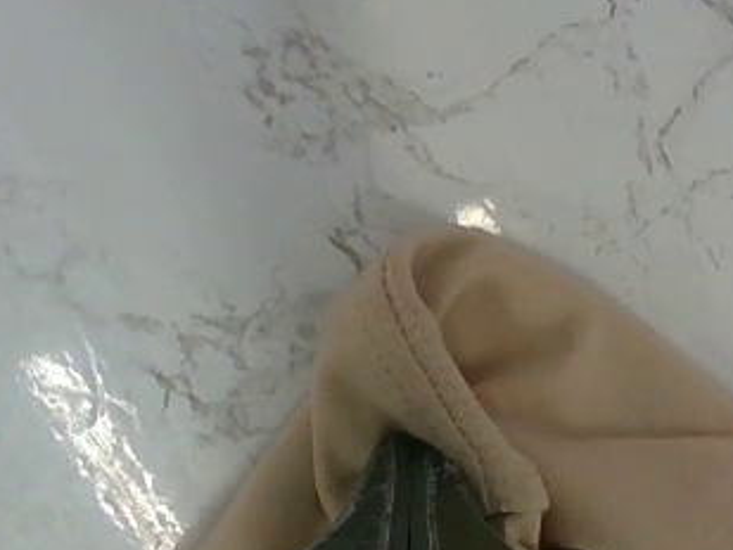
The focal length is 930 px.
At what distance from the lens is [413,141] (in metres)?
0.144

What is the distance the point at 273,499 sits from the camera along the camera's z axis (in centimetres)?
15.2

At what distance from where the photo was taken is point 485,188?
0.146m

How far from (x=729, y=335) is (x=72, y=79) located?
0.112 metres

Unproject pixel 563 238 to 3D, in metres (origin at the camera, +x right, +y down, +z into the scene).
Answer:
(0.032, -0.006, 0.148)

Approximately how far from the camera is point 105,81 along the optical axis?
0.140m

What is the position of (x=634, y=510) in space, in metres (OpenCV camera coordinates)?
(0.044, 0.039, 0.148)

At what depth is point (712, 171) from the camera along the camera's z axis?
0.147 meters

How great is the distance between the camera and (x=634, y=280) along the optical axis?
150mm

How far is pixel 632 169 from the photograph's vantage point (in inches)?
5.77

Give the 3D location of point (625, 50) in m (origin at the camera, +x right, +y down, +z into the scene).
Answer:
(0.040, -0.034, 0.142)

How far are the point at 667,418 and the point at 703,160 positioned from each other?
1.67 inches

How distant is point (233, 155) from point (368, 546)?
0.223 feet

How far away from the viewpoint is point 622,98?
144mm

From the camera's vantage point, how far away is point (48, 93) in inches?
5.51

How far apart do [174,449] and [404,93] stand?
0.068m

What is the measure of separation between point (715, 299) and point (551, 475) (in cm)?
4.0

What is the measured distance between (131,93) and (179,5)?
0.014 metres
